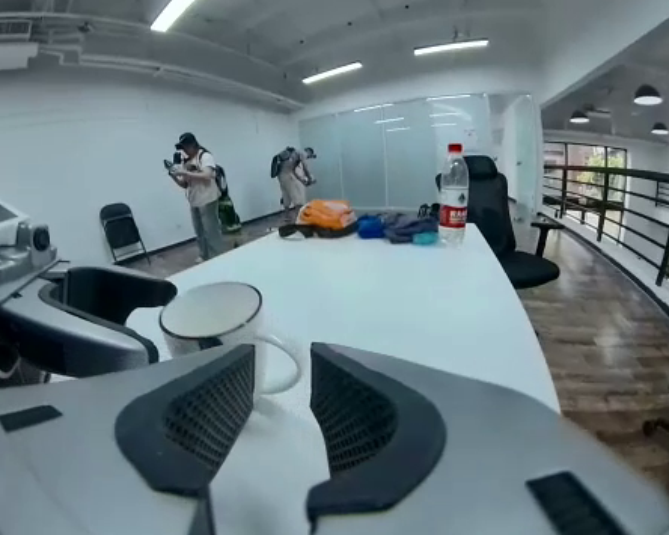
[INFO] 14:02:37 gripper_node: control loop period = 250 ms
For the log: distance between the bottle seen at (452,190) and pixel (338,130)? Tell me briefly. Close to 5.58 metres.
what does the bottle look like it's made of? Clear plastic
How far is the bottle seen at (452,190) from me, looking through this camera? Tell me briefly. 0.50 metres, roughly.
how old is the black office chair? Can't tell the chair's age from a photo.
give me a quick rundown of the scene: Gripper view over a white table in a bright office-like room, with a mug by the jaws and a bottle and some bunched-up fabric items farther back. Two people in caps stand in the background near a white wall and glass partition. There's a railing and wood-look flooring on the right.
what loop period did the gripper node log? 250 ms
